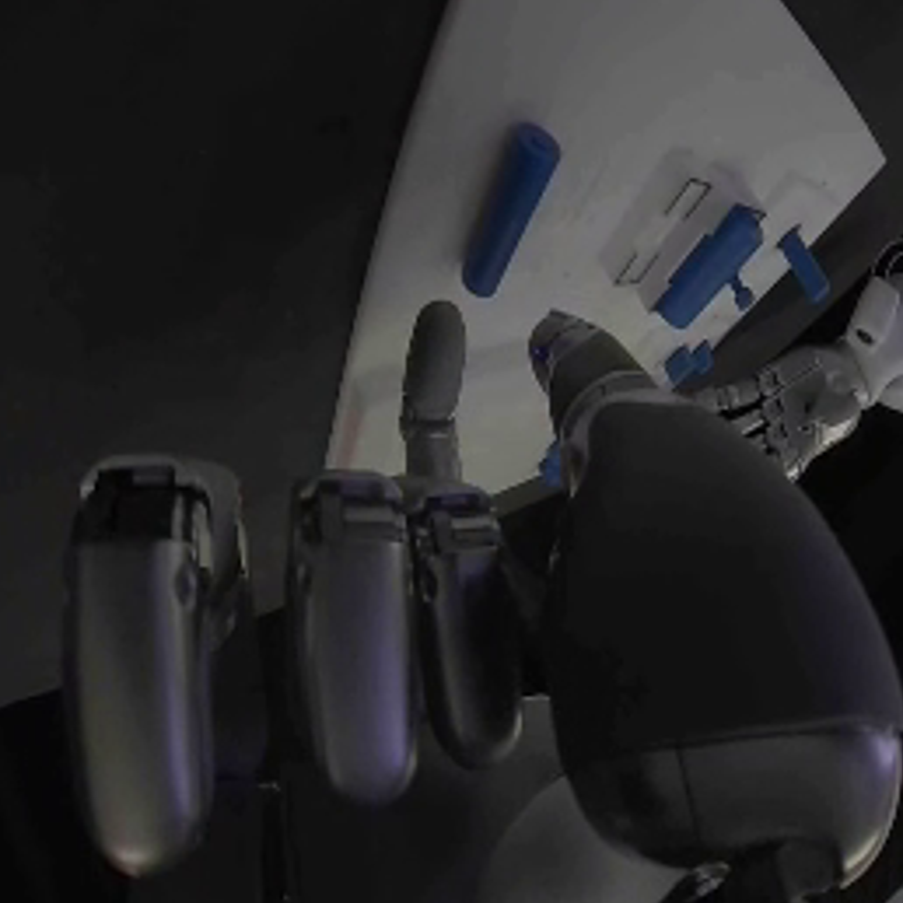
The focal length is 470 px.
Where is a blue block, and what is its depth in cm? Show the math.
Position in the image: (530, 166)
Opposite edges: (476, 295), (543, 129)
Size in pixels = sqrt((543 - 476)^2 + (295 - 129)^2) = 179 px
True size: about 5.0 cm
Distance = focal length * true size / size in pixels = 470 * 5.0 / 179 = 13.1 cm
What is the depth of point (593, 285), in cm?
22.8
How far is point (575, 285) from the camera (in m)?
0.219
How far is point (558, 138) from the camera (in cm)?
14.0
